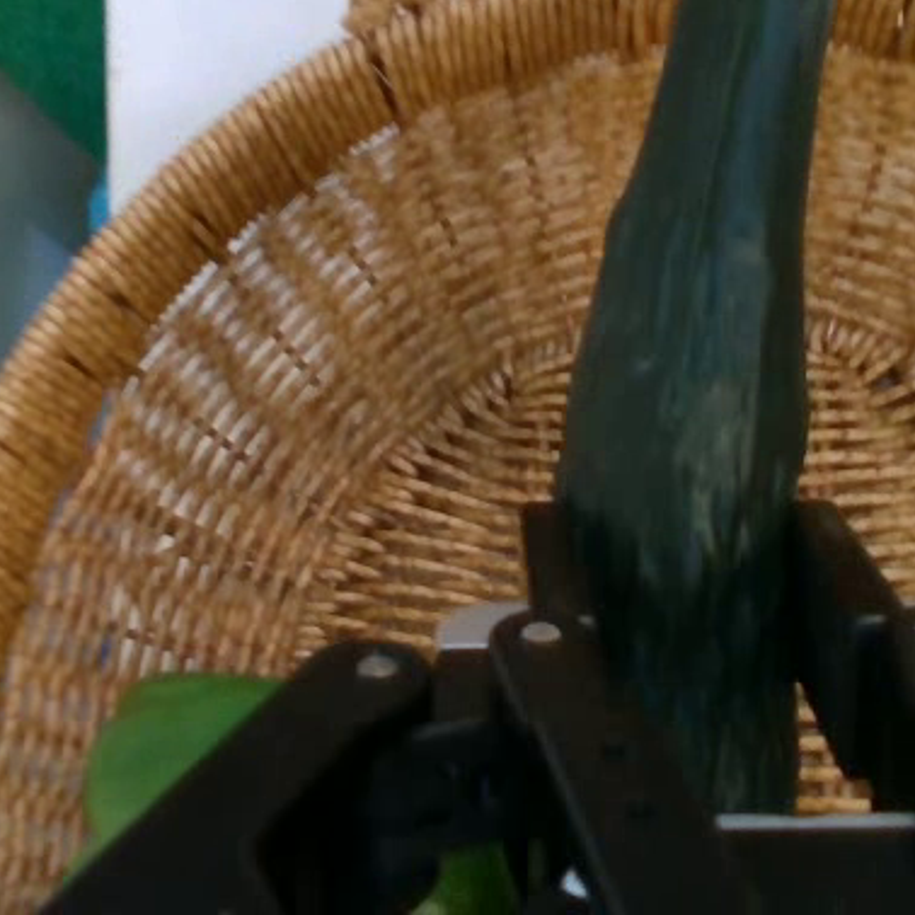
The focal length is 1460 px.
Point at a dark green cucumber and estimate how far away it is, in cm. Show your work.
Position in the image: (688, 407)
Opposite edges: (593, 298), (803, 308)
Apparent span = sqrt((803 - 593)^2 + (308 - 298)^2) = 210 px
Physical span ≈ 2.5 cm
Depth = focal length * physical span / apparent span = 1460 * 2.5 / 210 = 17.4 cm
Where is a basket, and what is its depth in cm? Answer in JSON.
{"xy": [262, 441], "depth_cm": 31.8}
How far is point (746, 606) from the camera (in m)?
0.169
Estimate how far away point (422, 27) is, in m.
0.280
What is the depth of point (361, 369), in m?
0.321
